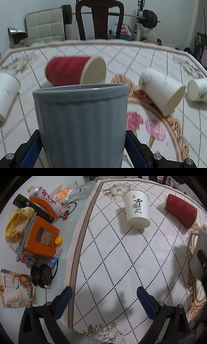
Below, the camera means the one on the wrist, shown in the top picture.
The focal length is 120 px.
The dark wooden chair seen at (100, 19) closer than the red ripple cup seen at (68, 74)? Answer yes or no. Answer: No.
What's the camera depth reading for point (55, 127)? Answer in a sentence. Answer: I'd say 2.8 inches.
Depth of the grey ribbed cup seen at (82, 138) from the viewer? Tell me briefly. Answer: Maybe 2.8 inches.
